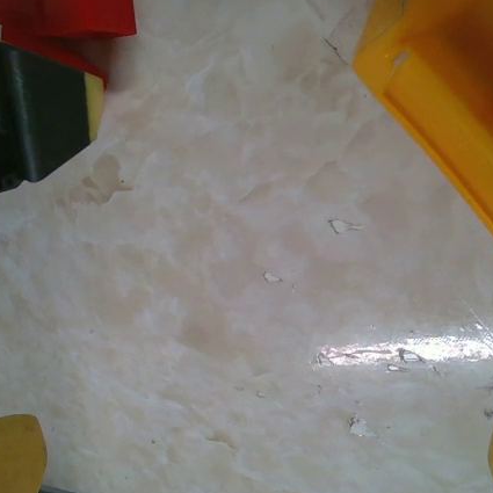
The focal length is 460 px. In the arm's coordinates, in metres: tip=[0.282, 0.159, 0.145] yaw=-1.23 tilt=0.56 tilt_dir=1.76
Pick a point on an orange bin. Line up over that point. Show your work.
Orange bin: pixel (443, 44)
Going straight down, the gripper lands at: (428, 248)
Error right in the image ~ 0.001 m
Error up in the image ~ 0.081 m
Image right, in the arm's axes = (cos(yaw), sin(yaw)) = (cos(-1.23), sin(-1.23)) = (0.334, -0.942)
Image up, in the arm's axes = (-sin(yaw), cos(yaw)) = (0.942, 0.334)
Move = error right * image right + error up * image up = 0.001 * (0.334, -0.942) + 0.081 * (0.942, 0.334) = (0.077, 0.026) m
New position = tip + move = (0.282, 0.159) + (0.077, 0.026) = (0.359, 0.185) m
Length of the move = sqrt(0.077**2 + 0.026**2) = 0.081 m
Lined up before the move (within 0.02 m)? 0.081 >= 0.02, so no
